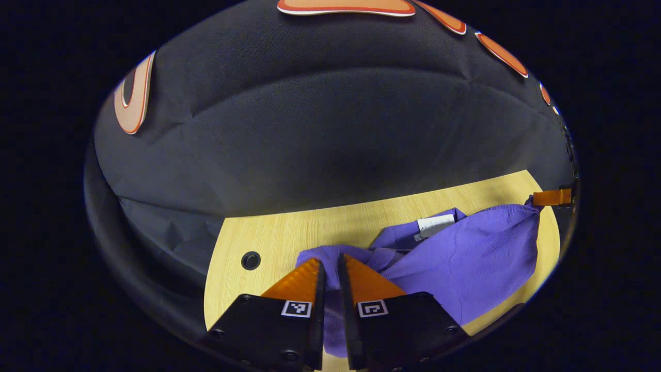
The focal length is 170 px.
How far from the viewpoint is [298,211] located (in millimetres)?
381

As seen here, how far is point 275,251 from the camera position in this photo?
33.3cm

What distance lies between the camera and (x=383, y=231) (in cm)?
29.6

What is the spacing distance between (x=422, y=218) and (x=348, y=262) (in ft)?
0.811

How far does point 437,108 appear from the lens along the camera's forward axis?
0.150 meters

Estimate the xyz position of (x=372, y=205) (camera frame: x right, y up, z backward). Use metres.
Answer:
(0.090, -0.038, -0.344)

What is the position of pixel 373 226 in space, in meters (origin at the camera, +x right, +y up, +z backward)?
(0.086, -0.082, -0.315)

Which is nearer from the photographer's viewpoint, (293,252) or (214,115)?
(214,115)

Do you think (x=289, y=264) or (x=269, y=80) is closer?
(x=269, y=80)

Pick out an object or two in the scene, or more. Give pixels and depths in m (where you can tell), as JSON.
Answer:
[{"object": "purple garment", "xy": [464, 258]}, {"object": "white tag", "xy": [436, 225], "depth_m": 0.279}]

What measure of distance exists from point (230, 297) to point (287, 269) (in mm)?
199

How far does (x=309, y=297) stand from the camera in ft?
0.250

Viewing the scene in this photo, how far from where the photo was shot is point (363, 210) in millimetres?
340

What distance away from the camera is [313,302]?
0.232ft

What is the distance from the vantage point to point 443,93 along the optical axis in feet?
0.407

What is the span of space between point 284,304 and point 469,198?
1.507 feet

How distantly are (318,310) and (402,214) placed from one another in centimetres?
29.5

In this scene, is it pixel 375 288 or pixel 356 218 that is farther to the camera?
pixel 356 218
